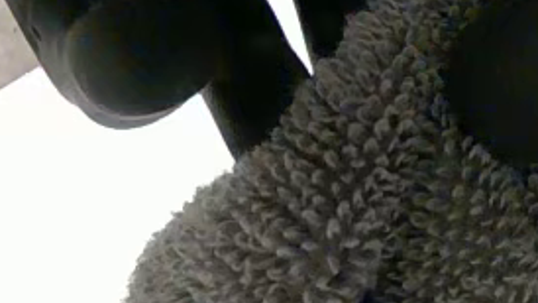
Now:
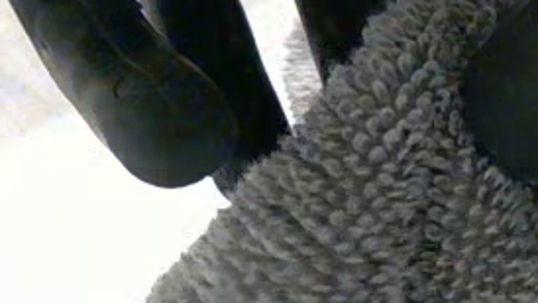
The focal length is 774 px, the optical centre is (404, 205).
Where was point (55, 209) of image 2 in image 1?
[50, 146]
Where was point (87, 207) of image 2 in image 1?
[79, 144]
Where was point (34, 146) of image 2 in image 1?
[25, 87]
